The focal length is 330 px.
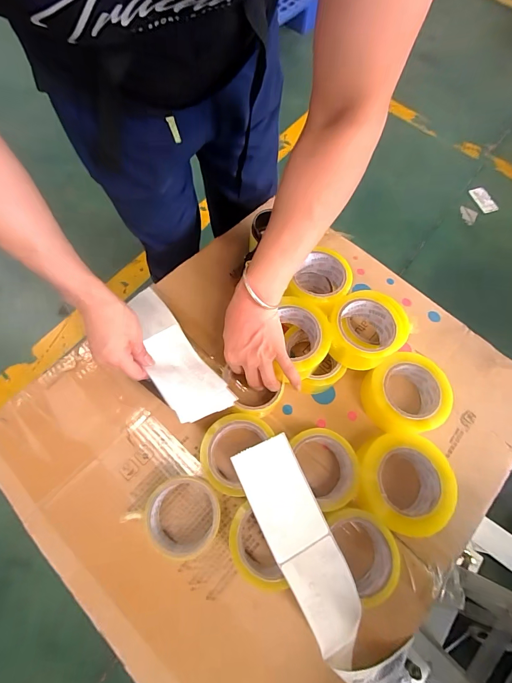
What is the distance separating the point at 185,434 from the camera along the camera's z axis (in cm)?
49.5

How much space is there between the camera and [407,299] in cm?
60.6

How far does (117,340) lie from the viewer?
0.413 meters

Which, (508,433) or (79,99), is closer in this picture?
(79,99)

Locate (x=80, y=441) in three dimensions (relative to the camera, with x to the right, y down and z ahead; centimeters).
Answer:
(-25.7, 14.6, 48.4)

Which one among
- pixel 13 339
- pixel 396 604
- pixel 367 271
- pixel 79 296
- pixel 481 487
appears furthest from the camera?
pixel 13 339

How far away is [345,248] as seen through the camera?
0.646m

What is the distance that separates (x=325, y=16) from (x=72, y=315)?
1108 mm

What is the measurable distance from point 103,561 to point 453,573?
464 mm

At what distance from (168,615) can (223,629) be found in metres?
0.070

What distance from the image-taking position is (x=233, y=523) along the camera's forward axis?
41.6 centimetres

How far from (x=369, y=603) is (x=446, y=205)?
1525 millimetres

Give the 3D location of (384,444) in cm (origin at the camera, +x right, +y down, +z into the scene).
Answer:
(17.9, 14.3, 46.1)

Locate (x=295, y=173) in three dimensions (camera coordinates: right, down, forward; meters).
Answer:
(0.041, -0.175, 0.345)

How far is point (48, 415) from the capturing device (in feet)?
1.652

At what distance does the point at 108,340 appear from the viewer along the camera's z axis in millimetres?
409

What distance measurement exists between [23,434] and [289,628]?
0.450 metres

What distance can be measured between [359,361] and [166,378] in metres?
0.277

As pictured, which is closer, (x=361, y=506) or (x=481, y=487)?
(x=361, y=506)

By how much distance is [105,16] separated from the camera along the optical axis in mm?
234

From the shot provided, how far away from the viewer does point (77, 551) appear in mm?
426

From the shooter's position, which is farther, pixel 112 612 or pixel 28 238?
pixel 112 612

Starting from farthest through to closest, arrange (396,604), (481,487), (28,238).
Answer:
(481,487) → (396,604) → (28,238)
